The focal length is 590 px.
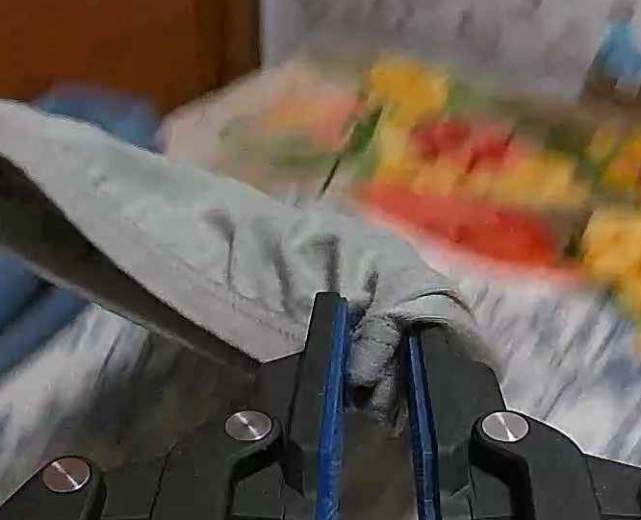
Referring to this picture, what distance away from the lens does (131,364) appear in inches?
15.89

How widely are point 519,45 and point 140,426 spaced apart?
6.148 feet

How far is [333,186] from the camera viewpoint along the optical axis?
103.9cm

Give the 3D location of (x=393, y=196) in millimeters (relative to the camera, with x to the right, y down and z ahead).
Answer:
(124, -108, 1021)

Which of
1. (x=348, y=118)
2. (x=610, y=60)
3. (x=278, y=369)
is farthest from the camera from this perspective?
(x=610, y=60)

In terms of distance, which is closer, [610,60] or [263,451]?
[263,451]

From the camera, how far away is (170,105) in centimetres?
126.9

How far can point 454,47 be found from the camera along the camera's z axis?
6.471 feet

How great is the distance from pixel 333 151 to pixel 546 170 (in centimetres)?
40.9

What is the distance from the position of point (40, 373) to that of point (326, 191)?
0.693 metres

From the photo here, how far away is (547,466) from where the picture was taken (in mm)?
73

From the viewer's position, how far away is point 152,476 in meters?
0.077

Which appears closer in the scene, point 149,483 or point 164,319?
point 149,483

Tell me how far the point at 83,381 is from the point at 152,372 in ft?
0.165

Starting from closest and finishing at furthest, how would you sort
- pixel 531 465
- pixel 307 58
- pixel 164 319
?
pixel 531 465
pixel 164 319
pixel 307 58

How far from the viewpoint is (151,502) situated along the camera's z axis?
0.073 meters

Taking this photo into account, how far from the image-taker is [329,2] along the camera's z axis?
2115 mm

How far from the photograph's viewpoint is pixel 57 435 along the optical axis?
354mm

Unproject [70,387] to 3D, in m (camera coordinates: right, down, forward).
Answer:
(-0.172, 0.093, 0.385)

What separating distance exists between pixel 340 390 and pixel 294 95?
1.232m

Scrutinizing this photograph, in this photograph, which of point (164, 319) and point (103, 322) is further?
point (103, 322)

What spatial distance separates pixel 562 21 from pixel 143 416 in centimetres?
184.7

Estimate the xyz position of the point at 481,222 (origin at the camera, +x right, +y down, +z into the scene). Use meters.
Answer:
(0.263, -0.058, 0.960)
